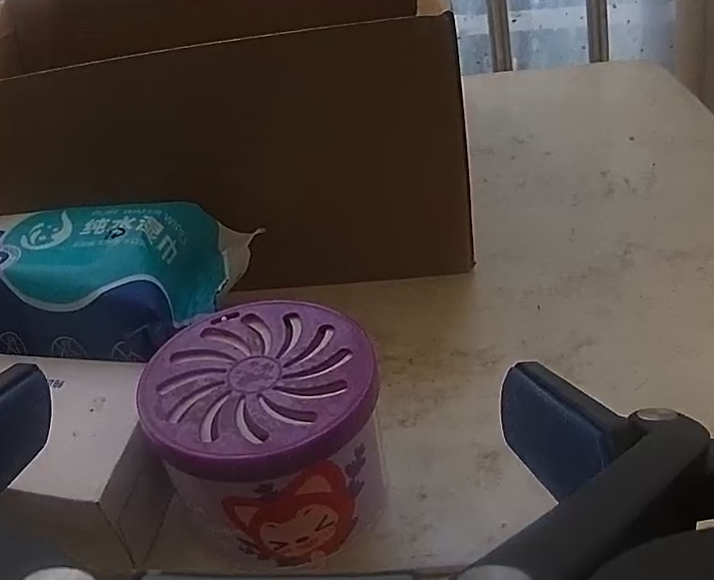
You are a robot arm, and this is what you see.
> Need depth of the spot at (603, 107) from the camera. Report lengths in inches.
15.4 in
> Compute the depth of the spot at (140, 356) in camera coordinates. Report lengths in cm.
18.5 cm
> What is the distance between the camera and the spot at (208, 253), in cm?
22.1 cm
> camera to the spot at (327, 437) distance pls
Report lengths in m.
0.144 m
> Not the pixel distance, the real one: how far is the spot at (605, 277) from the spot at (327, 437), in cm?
16.2 cm
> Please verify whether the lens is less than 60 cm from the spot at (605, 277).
Yep
